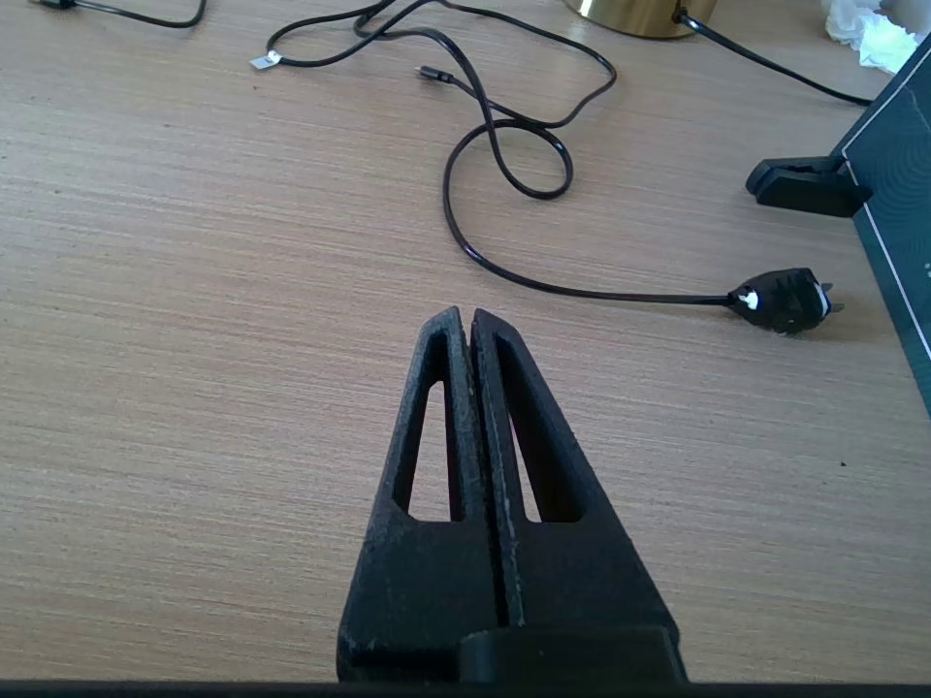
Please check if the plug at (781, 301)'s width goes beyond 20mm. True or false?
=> True.
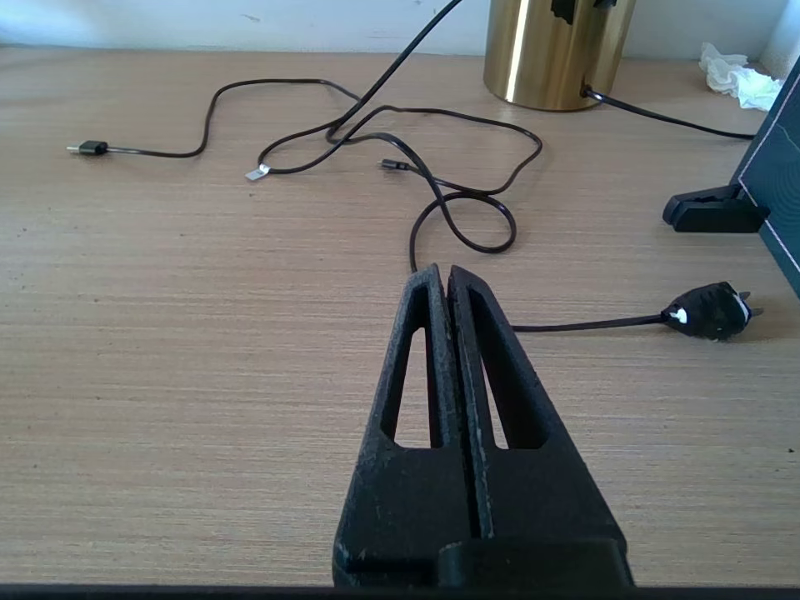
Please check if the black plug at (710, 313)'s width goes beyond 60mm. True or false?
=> False.
